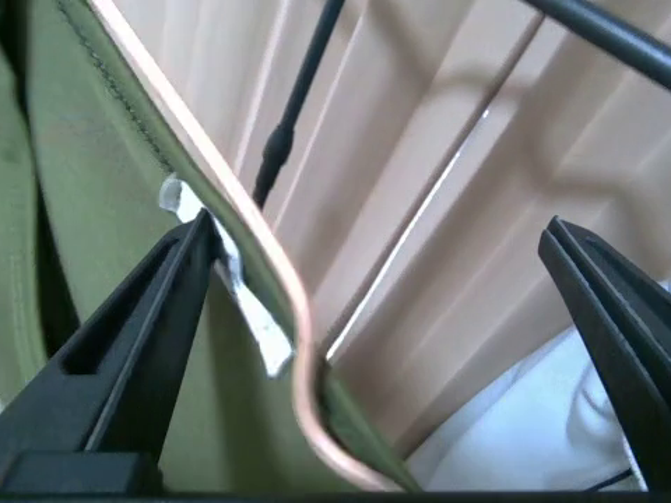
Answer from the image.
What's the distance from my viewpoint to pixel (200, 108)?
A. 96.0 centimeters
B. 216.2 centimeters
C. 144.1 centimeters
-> A
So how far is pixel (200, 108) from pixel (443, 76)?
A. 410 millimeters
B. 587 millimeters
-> B
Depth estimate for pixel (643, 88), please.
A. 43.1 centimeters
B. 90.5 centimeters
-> A
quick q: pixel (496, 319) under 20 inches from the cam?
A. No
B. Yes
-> A
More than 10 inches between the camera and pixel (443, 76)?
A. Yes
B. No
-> A
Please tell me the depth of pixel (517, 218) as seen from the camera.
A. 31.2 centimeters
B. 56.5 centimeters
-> B
